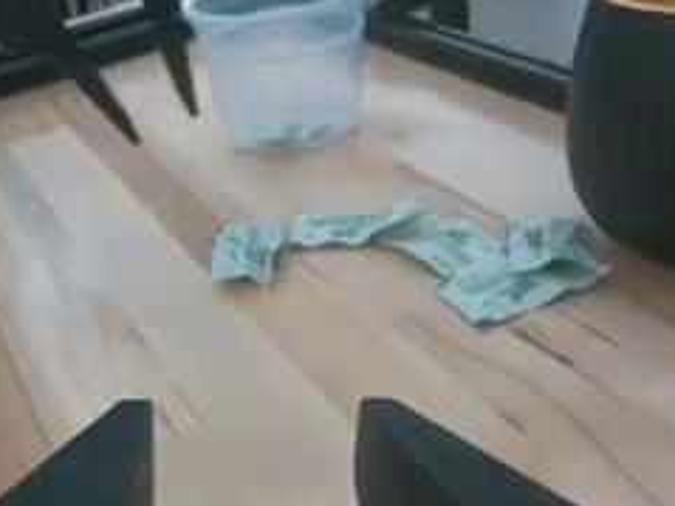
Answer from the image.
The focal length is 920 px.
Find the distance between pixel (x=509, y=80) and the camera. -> about 57.9 cm
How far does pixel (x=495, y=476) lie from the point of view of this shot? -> about 8.7 cm
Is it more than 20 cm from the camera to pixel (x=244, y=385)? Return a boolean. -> true
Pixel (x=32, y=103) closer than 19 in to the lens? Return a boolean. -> false
